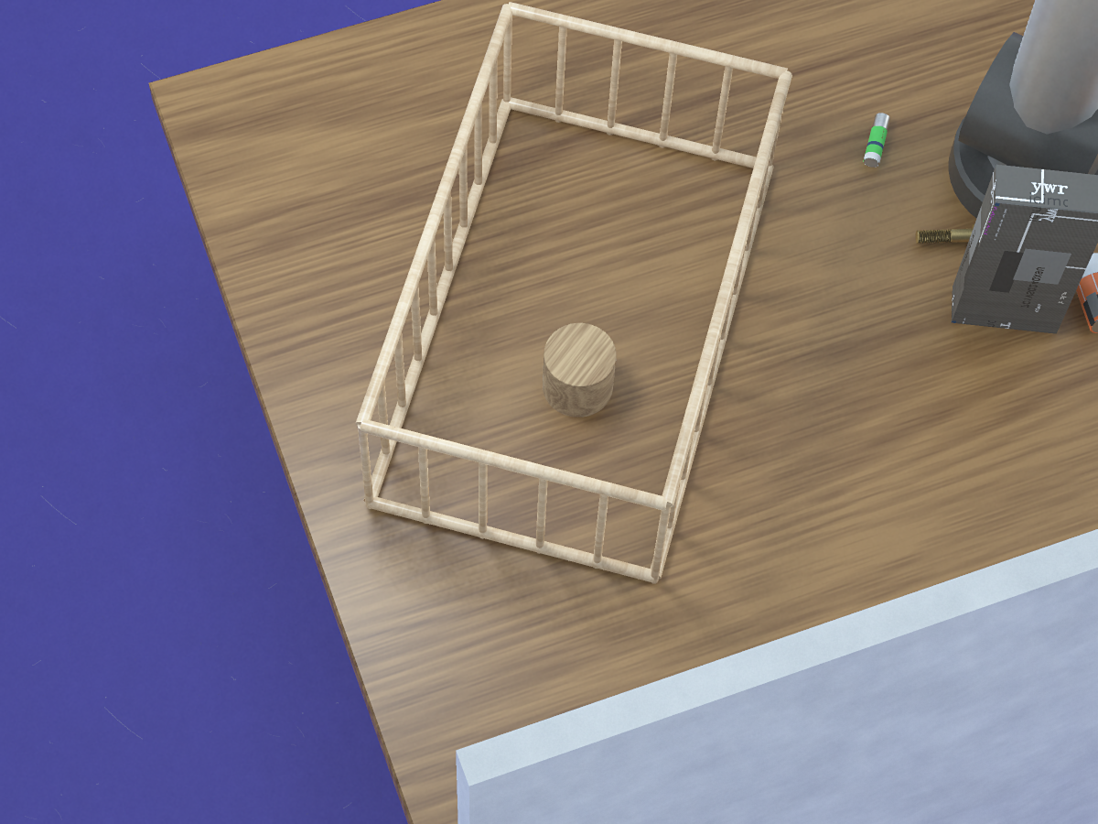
Depth to the cylinder at x=578, y=370, please. In metres, please.
The cylinder at x=578, y=370 sits about 1.89 metres away.
what's the real distance the box at x=1027, y=249 to the battery at x=877, y=140
In metres, please.
Somewhere around 0.23 metres.
Along the viewing direction, how far away is the battery at x=877, y=140? In metres, please.
Approximately 2.05 metres.
Give me the range from the camera to the box at x=1027, y=249. In metres, please.
It's 1.87 metres away.
Compare the spot at pixel x=932, y=820 with the bolt at x=943, y=235: which one is closer to the camera?
Going with the spot at pixel x=932, y=820.
Check the photo: how much farther is the spot at pixel x=708, y=334 than the spot at pixel x=1015, y=760? In metres, please.
Around 0.26 metres deeper.
Would you say the spot at pixel x=1067, y=139 sits under 0.8 metres away from the camera? Write 1 for yes and 0 for no.
0
Give me the depth of the spot at pixel x=974, y=127. In metres, please.
The spot at pixel x=974, y=127 sits about 1.96 metres away.
